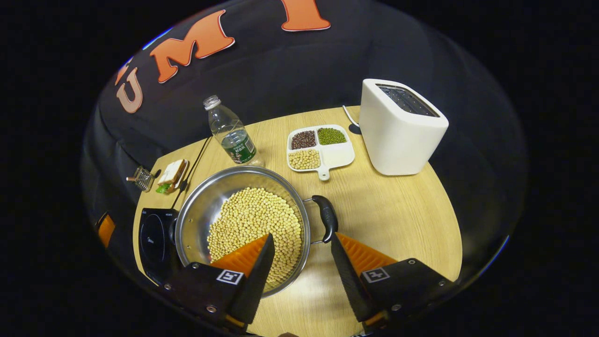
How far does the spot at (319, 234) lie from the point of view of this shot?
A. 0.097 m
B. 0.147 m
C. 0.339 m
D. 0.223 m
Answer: D
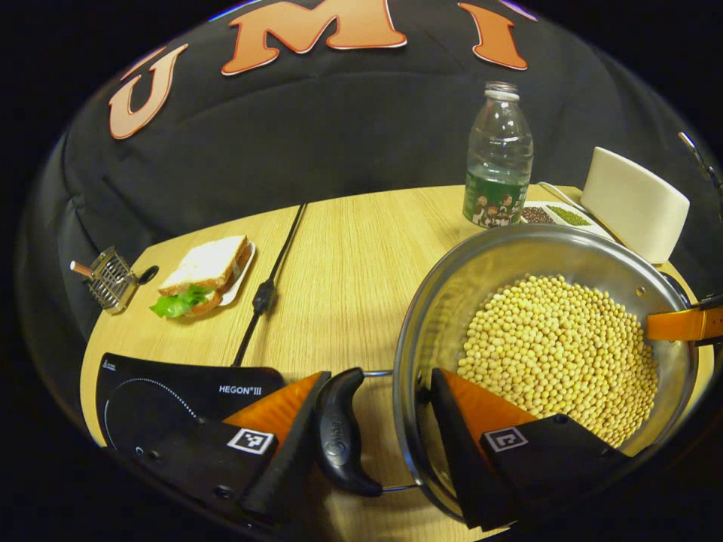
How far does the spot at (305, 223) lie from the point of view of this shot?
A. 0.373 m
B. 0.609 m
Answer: A
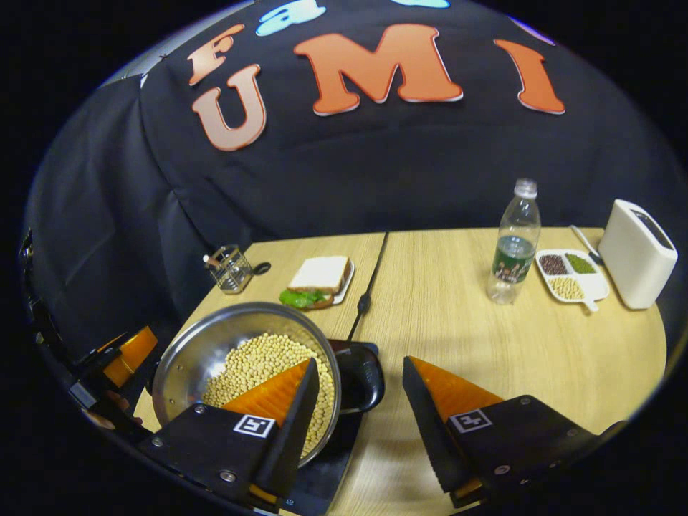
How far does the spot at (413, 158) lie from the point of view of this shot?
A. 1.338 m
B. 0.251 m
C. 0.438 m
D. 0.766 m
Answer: C
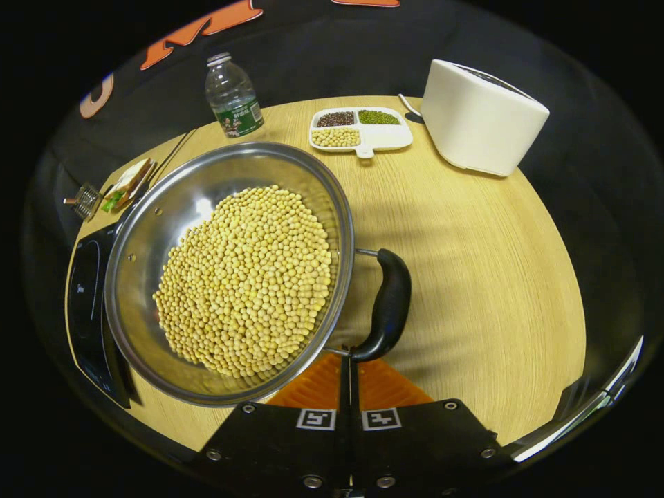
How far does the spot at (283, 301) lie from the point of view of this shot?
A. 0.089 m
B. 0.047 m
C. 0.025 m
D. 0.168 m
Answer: D
